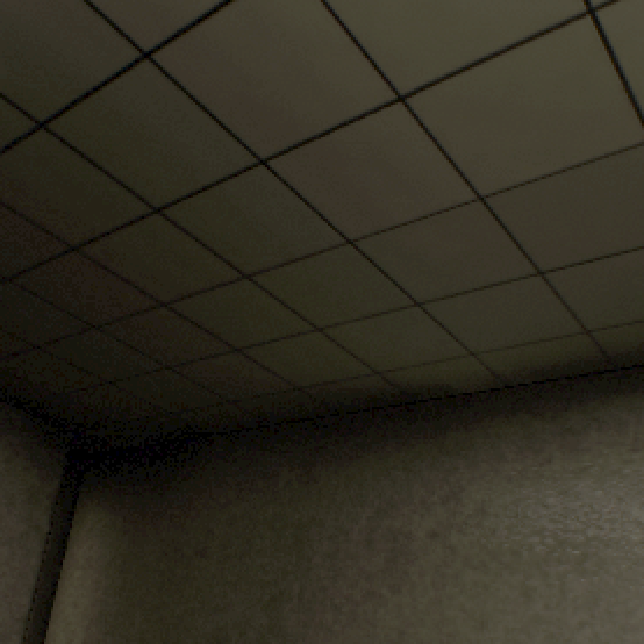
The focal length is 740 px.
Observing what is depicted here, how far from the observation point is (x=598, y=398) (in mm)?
3450

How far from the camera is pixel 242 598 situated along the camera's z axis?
408 cm

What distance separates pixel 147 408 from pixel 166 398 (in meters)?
0.24

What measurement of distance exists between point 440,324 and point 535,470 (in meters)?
0.85

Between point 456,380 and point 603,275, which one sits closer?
point 603,275

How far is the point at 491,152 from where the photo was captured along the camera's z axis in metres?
2.31

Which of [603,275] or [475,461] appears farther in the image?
[475,461]

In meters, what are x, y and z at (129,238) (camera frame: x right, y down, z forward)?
(-0.76, -0.31, 2.88)

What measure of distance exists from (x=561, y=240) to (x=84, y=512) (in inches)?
160

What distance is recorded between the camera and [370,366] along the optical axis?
3674 millimetres

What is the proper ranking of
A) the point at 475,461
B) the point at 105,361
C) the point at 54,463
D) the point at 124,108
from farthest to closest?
1. the point at 54,463
2. the point at 105,361
3. the point at 475,461
4. the point at 124,108

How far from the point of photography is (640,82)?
6.74ft

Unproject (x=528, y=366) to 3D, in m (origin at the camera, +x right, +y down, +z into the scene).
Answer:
(0.93, 0.22, 3.51)

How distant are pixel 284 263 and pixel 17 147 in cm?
105

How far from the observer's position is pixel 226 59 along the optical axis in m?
2.08

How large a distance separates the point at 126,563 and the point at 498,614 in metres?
2.62

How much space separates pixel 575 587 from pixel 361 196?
1872mm

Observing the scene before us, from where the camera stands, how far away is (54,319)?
3563mm

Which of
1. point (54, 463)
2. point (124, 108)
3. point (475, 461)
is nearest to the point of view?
point (124, 108)

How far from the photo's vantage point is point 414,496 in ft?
12.3

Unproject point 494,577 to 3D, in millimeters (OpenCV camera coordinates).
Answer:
(765, 1164, 3325)

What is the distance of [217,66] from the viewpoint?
2.11 metres

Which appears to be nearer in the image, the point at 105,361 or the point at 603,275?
the point at 603,275
